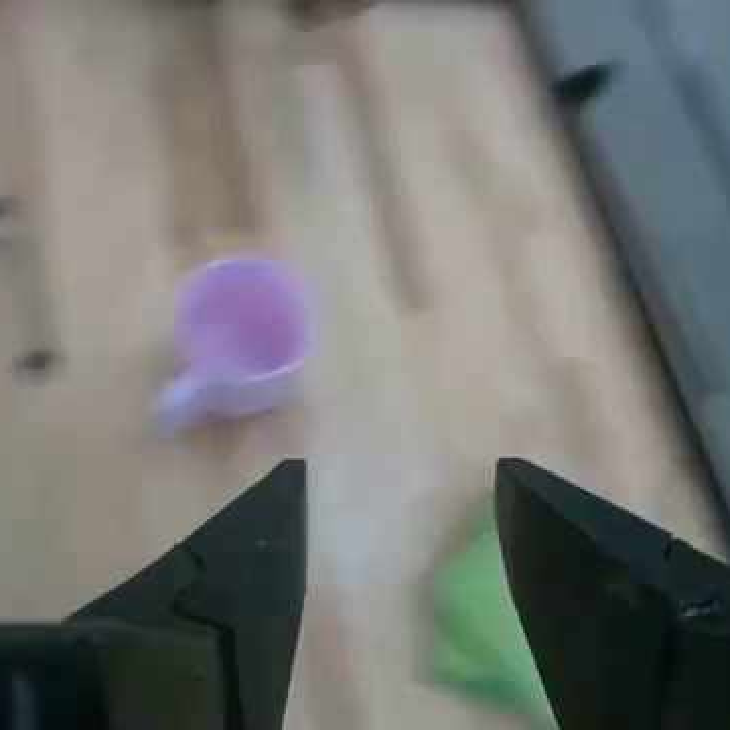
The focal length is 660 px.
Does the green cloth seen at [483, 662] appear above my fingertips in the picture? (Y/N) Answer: N.
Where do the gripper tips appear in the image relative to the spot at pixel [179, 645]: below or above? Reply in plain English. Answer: In the image, the gripper tips are above the spot at pixel [179, 645].
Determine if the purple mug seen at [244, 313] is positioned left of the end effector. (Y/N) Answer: Y.
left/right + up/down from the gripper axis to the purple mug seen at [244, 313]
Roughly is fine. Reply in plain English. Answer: The sideways and vertical offset from the gripper's axis to the purple mug seen at [244, 313] is 8 cm to the left and 7 cm down.
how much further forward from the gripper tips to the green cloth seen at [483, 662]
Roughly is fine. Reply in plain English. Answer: The approach depth from the fingertips to the green cloth seen at [483, 662] is about 23 cm.
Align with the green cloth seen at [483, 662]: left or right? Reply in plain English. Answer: The green cloth seen at [483, 662] is positioned to the gripper's right.
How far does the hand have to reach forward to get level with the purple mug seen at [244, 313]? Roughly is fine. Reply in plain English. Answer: The axial distance from the jaws to the purple mug seen at [244, 313] is 35 cm.
